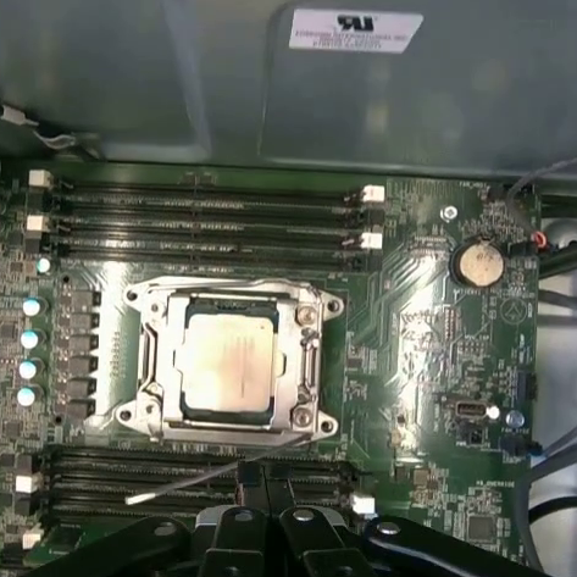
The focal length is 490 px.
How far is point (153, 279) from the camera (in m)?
0.226
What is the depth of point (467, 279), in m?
0.220
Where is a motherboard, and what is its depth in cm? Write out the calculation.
Location: (150, 326)
Edges: (195, 167), (195, 519)
Apparent size = 519 - 167 = 352 px
True size ≈ 16.0 cm
Distance from the camera = focal length × true size / apparent size = 490 × 16.0 / 352 = 22.3 cm
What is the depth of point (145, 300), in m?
0.223
